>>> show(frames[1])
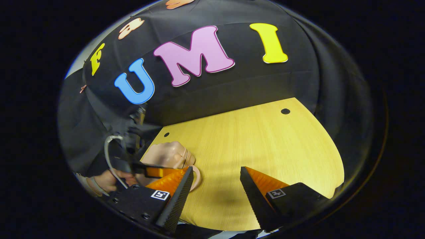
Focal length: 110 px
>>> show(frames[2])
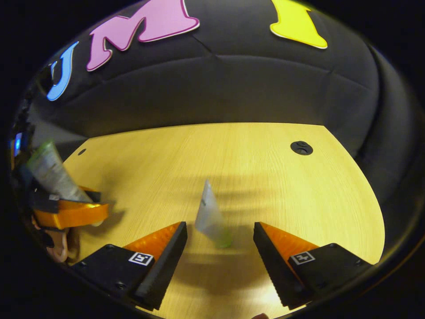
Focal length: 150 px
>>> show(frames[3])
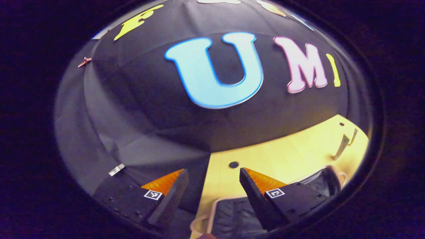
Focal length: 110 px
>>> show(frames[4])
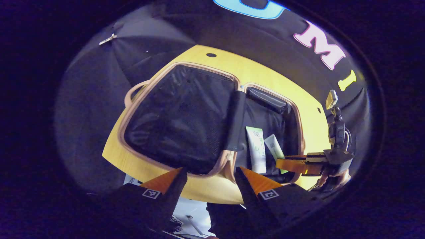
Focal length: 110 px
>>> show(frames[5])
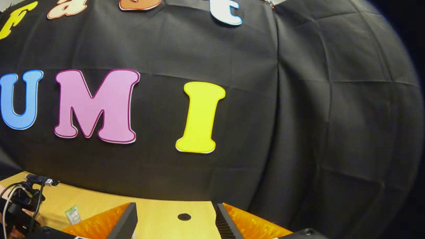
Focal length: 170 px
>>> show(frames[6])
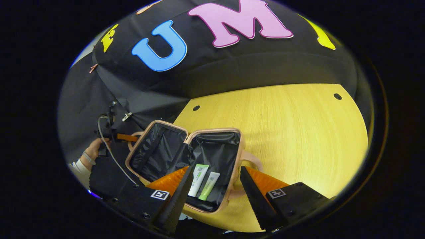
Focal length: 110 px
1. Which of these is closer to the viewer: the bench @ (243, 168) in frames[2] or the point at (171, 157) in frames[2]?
the bench @ (243, 168) in frames[2]
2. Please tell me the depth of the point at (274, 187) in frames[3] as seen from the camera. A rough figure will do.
0.07 metres
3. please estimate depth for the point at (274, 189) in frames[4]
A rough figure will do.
0.06 metres
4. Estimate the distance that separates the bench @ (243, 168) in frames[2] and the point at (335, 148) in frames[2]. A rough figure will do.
0.27 metres
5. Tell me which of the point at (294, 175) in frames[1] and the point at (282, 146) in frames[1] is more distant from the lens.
the point at (282, 146) in frames[1]
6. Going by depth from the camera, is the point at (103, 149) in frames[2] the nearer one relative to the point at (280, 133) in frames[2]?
no
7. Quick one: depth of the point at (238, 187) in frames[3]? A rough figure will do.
0.32 metres
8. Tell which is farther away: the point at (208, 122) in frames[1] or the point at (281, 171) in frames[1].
the point at (208, 122) in frames[1]
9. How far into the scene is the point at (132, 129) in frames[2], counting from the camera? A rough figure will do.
0.47 metres
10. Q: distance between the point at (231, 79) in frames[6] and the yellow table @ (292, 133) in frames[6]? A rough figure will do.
0.42 metres
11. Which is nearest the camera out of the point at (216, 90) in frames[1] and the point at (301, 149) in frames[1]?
the point at (301, 149) in frames[1]
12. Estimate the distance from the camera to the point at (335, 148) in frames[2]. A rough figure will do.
0.26 metres
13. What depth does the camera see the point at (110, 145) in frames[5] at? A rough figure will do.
0.53 metres
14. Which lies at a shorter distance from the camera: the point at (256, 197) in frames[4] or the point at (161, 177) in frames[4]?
the point at (256, 197) in frames[4]
